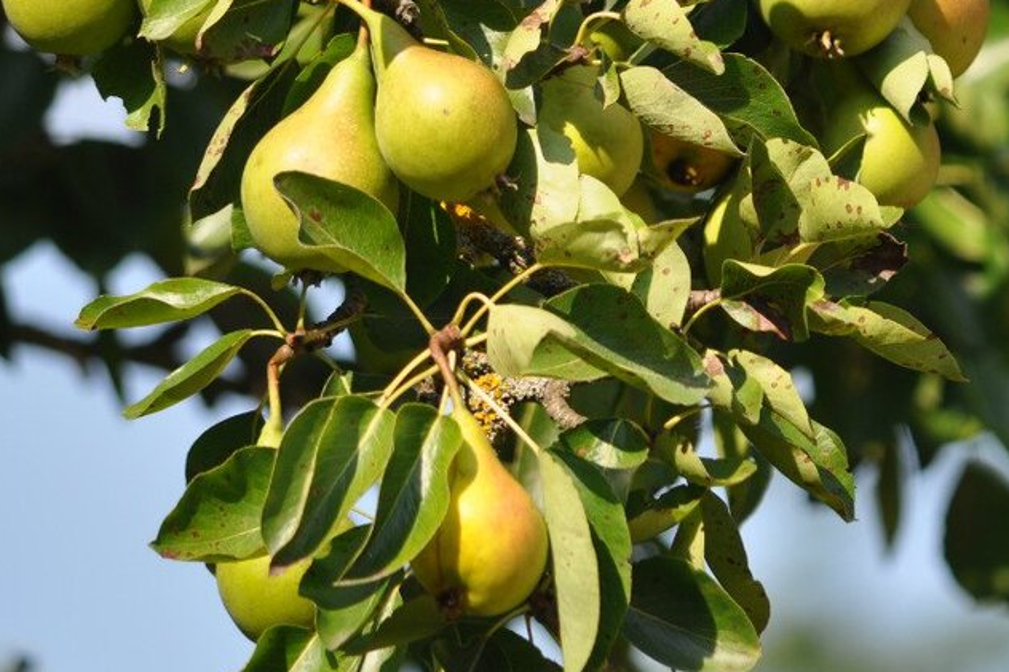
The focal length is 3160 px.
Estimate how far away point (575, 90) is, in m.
1.136
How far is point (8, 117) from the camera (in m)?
1.593
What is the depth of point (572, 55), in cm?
112.8
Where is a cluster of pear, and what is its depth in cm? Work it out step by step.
Location: (446, 567)
Opposite edges: (224, 605), (542, 513)
Apparent span = √((542 - 224)² + (605 - 513)²) = 331 px
Physical span ≈ 11.3 cm
Depth = focal length · physical span / apparent span = 3160 · 11.3 / 331 = 107.9 cm
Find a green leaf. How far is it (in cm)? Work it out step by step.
Location: (157, 304)
Opposite edges: (79, 320), (253, 294)
Apparent span = √((253 - 79)² + (320 - 294)²) = 176 px
Physical span ≈ 6.3 cm
Depth = focal length · physical span / apparent span = 3160 · 6.3 / 176 = 113.1 cm
